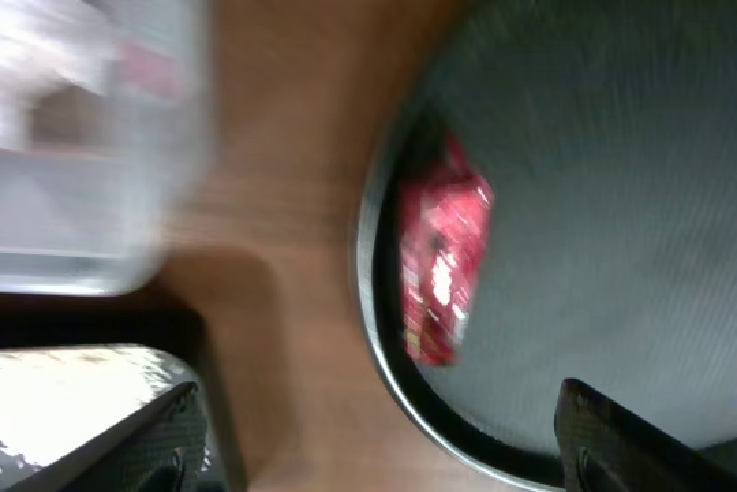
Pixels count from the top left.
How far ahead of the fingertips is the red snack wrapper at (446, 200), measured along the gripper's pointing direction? 10.0 centimeters
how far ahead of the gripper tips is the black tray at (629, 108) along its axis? 13.5 centimeters
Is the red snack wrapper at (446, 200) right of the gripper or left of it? right
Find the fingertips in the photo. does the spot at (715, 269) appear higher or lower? higher
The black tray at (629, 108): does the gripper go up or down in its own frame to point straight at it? up
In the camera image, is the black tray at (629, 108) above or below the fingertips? above
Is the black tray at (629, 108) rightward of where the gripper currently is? yep
